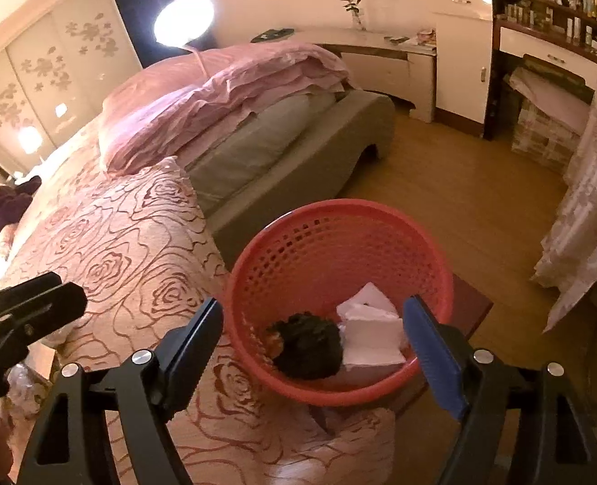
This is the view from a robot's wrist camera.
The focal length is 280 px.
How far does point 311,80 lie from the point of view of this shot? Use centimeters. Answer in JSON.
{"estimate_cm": 84.7}

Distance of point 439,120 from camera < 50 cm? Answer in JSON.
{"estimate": false}

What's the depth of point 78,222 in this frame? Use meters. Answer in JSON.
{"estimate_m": 0.344}

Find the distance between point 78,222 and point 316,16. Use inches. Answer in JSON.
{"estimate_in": 89.3}

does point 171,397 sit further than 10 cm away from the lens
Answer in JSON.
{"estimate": false}

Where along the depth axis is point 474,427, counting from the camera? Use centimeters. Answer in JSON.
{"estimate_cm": 4.4}

